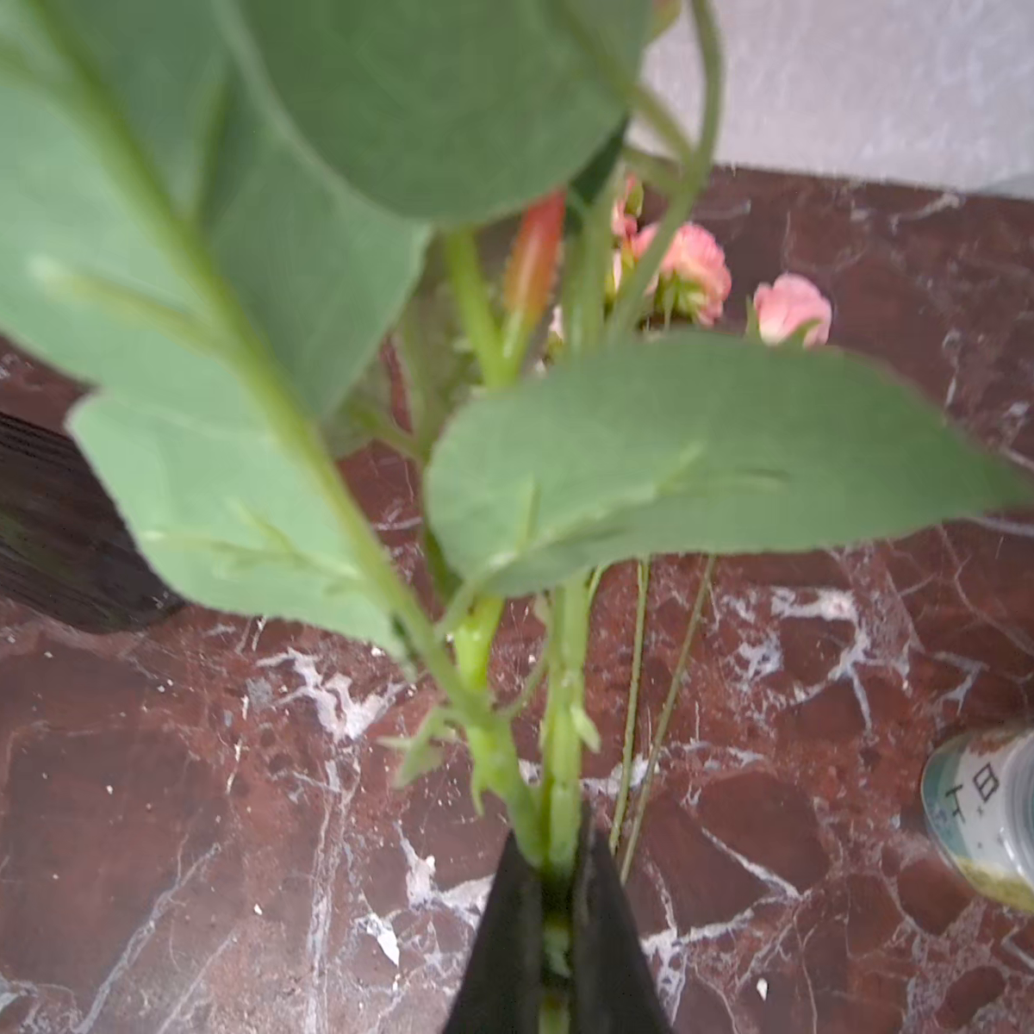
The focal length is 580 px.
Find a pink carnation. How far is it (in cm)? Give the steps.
Location: (790, 303)
Edge pixels: (754, 306), (831, 313)
Size in the image = sqrt((831 - 754)^2 + (313 - 306)^2) = 77 px
Actual size ≈ 5.0 cm
Depth = focal length * actual size / size in the image = 580 * 5.0 / 77 = 37.7 cm
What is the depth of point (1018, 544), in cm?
36.7
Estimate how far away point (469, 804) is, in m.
0.34
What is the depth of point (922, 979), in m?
0.30
